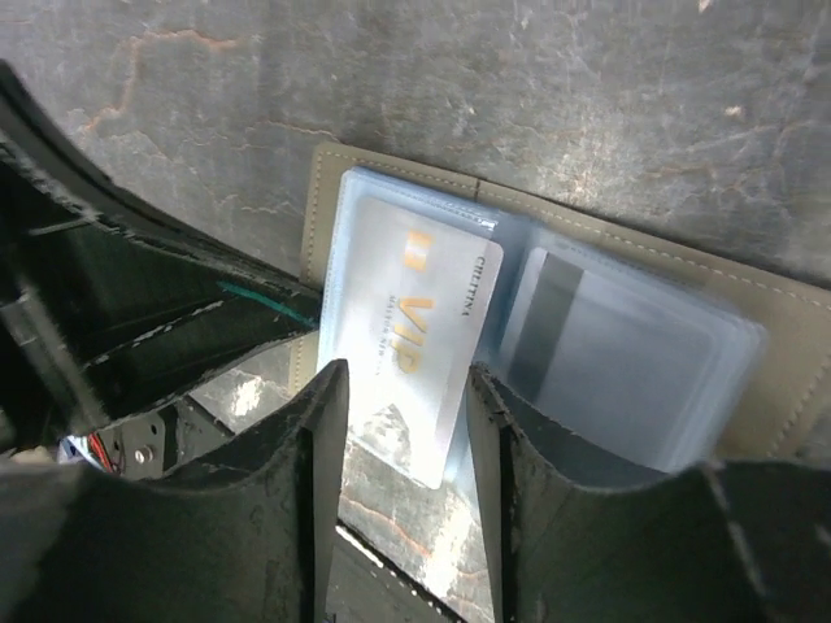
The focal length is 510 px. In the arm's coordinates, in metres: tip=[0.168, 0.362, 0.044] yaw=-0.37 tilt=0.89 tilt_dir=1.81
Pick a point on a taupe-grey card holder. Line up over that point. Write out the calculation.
Taupe-grey card holder: at (786, 396)
Going straight down, the gripper lands at: (429, 363)
Offset right in the image ≈ 0.092 m
Offset up in the image ≈ 0.000 m
Image right, in the arm's axes = (cos(yaw), sin(yaw)) = (cos(-0.37), sin(-0.37)) = (0.932, -0.362)
Image up, in the arm's axes = (-sin(yaw), cos(yaw)) = (0.362, 0.932)
Move = offset right × image right + offset up × image up = 0.092 × (0.932, -0.362) + 0.000 × (0.362, 0.932) = (0.086, -0.033) m
Target = tip + move = (0.168, 0.362) + (0.086, -0.033) = (0.254, 0.329) m
Distance to move = √(0.086² + (-0.033)²) = 0.092 m
Lined up already (within 0.02 m)? 0.092 ≥ 0.02, so no
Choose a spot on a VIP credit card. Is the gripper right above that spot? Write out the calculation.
VIP credit card: at (413, 292)
Going straight down, the gripper lands at: (429, 363)
Offset right in the image ≈ -0.005 m
Offset up in the image ≈ 0.022 m
Image right, in the arm's axes = (cos(yaw), sin(yaw)) = (cos(-0.37), sin(-0.37)) = (0.932, -0.362)
Image up, in the arm's axes = (-sin(yaw), cos(yaw)) = (0.362, 0.932)
Move = offset right × image right + offset up × image up = -0.005 × (0.932, -0.362) + 0.022 × (0.362, 0.932) = (0.003, 0.022) m
Target = tip + move = (0.168, 0.362) + (0.003, 0.022) = (0.171, 0.384) m
Distance to move = √(0.003² + 0.022²) = 0.022 m
Lined up (within 0.02 m)? 0.022 ≥ 0.02, so no
